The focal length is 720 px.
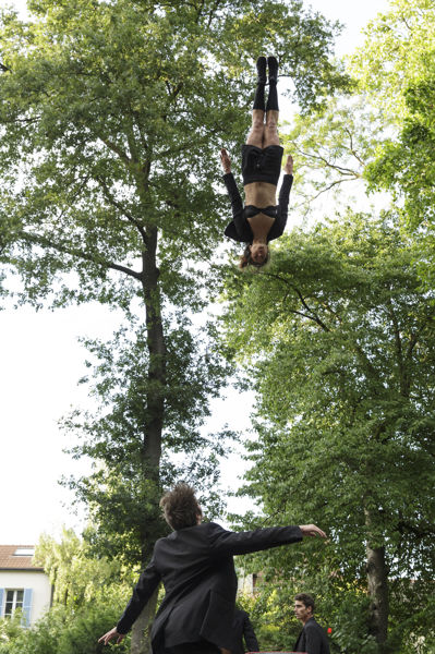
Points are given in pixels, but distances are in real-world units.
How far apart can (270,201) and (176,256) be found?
34.1 feet

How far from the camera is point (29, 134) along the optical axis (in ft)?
55.1

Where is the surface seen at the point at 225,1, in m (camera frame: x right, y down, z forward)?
(0.20, -8.52, 18.75)

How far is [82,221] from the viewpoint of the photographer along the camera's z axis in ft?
54.5

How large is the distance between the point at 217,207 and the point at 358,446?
643cm

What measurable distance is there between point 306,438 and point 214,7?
11353 millimetres

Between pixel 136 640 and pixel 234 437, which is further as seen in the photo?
pixel 234 437

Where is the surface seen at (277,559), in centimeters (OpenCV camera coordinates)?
(132, 512, 1577)

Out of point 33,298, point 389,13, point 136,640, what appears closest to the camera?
point 136,640

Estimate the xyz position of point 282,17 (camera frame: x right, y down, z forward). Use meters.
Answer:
(1.71, -8.08, 18.72)

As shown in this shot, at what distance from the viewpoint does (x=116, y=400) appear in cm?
1619

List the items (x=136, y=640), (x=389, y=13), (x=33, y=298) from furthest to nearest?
(x=389, y=13) > (x=33, y=298) > (x=136, y=640)

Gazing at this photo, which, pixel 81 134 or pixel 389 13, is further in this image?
pixel 389 13

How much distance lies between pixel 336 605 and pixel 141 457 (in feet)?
19.3

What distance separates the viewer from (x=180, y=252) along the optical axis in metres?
18.4

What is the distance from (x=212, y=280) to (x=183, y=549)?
47.4 ft

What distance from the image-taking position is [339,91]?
2155cm

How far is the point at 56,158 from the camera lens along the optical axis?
16.0 metres

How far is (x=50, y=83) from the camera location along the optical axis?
1523cm

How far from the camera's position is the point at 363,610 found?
1628 centimetres

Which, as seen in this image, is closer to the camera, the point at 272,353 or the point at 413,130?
the point at 413,130

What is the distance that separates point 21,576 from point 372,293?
77.6ft

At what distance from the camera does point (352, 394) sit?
17500 mm
